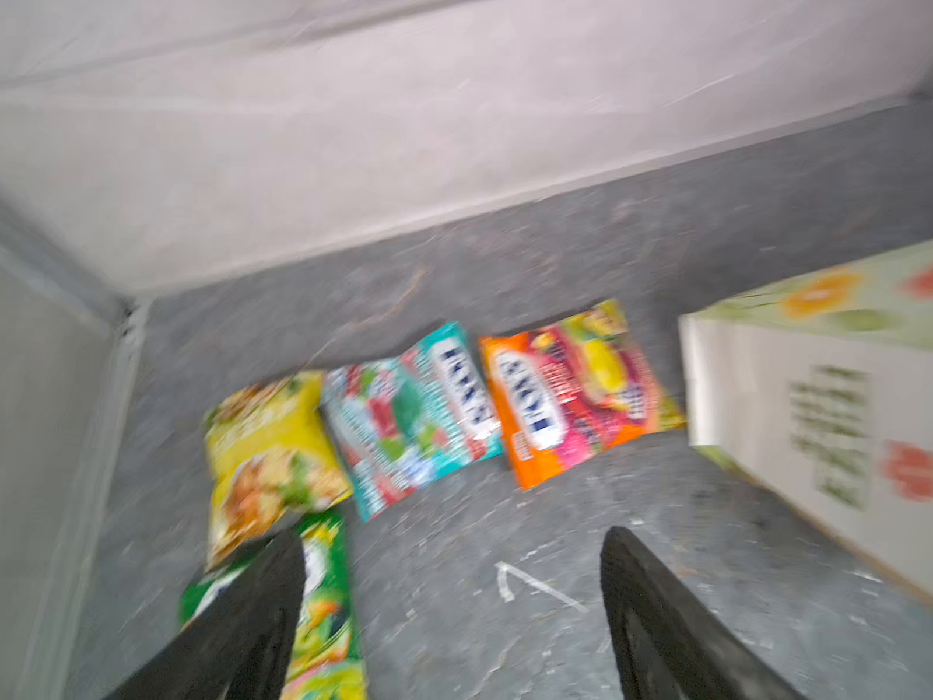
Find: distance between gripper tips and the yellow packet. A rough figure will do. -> about 0.27 metres
